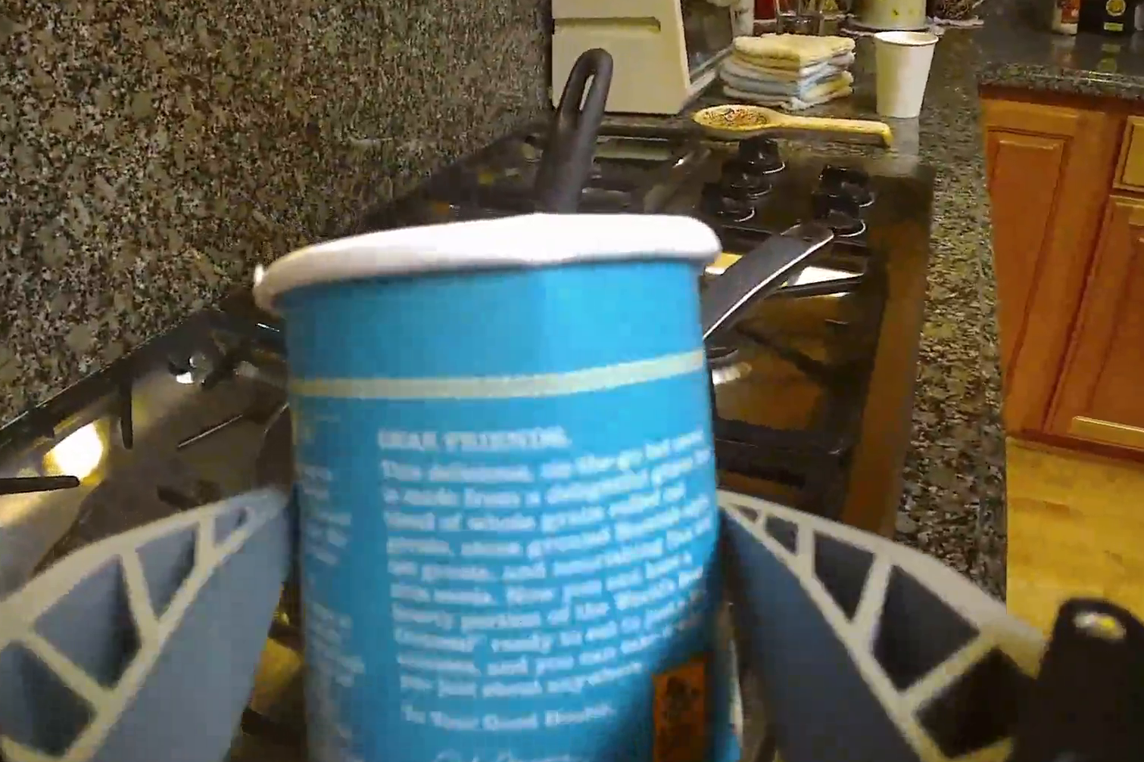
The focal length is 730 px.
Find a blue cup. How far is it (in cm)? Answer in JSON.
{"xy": [499, 385], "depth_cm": 8.6}
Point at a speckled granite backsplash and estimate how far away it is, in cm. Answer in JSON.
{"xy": [42, 41], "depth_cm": 48.5}
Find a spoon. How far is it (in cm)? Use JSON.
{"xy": [822, 125], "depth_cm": 89.6}
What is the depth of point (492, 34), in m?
0.99
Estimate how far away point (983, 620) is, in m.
0.07
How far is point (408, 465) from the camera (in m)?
0.09
